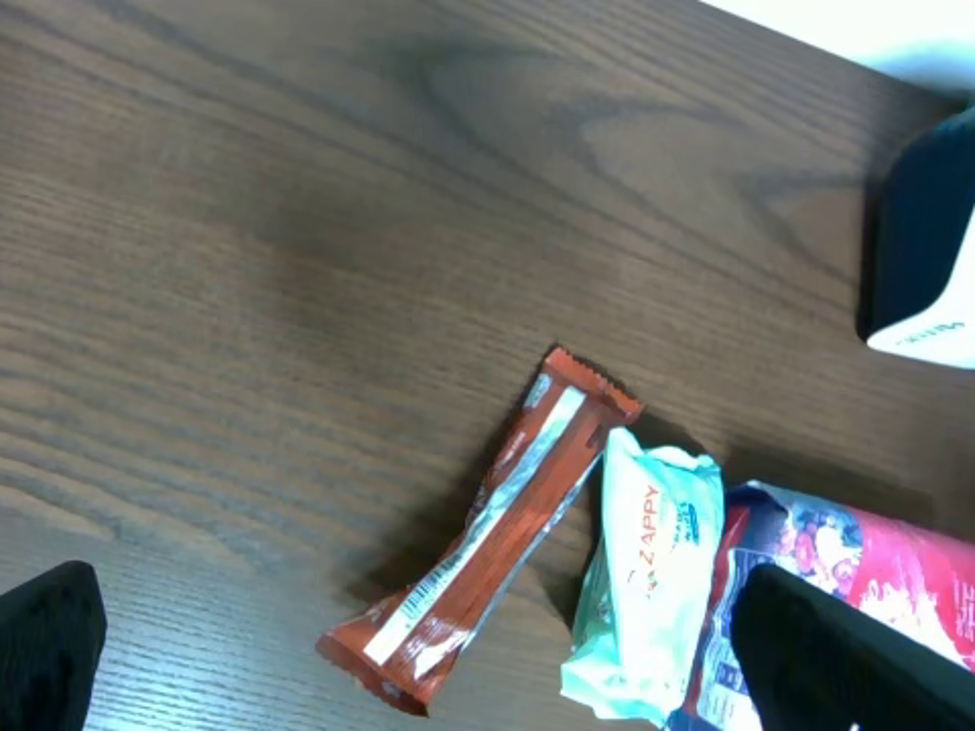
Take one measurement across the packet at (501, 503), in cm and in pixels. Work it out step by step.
Physical span: about 17.2 cm
Endpoints: (365, 685), (598, 375)
Apparent span = sqrt((598 - 365)^2 + (685 - 375)^2) = 388 px
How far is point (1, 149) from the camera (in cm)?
28.8
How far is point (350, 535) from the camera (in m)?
0.29
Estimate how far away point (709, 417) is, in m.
0.33
